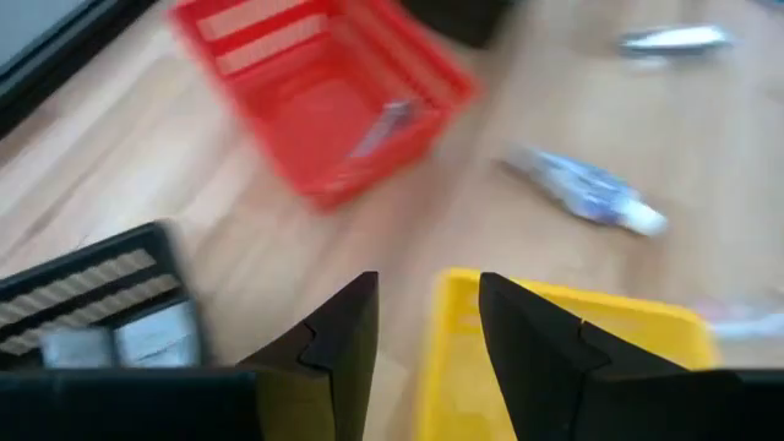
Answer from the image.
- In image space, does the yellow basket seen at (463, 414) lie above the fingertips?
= no
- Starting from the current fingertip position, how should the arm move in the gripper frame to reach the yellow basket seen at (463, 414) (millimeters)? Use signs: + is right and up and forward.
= (23, -97, 52)
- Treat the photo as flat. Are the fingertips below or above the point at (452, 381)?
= above
